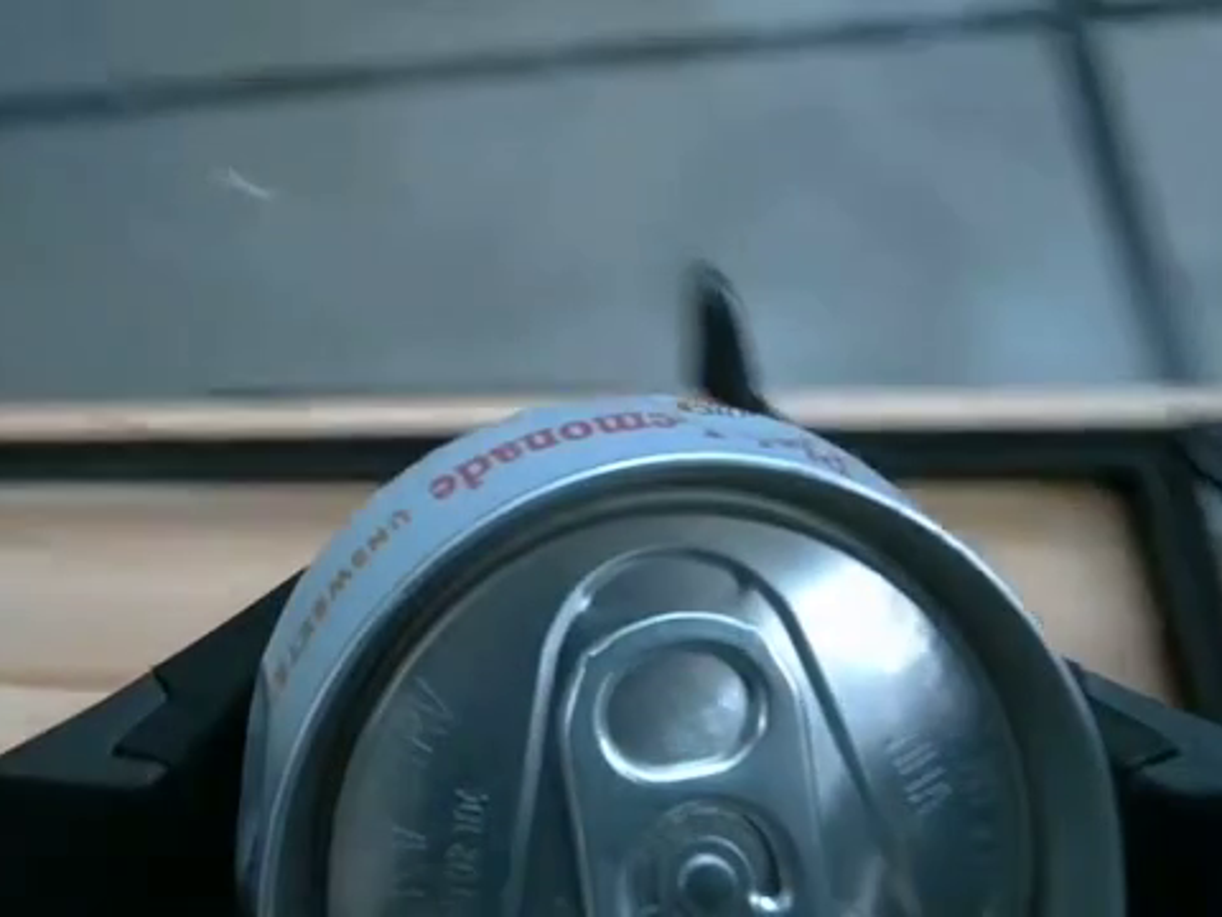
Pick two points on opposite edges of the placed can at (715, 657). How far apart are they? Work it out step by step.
Physical span ≈ 6.3 cm
Endpoints: (266, 657), (1057, 657)
Apparent span = 1057 − 266 = 791 px
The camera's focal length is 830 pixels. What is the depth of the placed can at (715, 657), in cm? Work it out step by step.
Depth = focal length × physical span ÷ apparent span = 830 × 6.3 ÷ 791 = 6.6 cm
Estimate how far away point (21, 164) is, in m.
1.872
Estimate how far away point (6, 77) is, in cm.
203.3
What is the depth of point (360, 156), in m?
1.702
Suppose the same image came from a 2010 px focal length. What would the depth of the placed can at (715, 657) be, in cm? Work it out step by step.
Depth = focal length × physical span ÷ apparent span = 2010 × 6.3 ÷ 791 = 16.0 cm
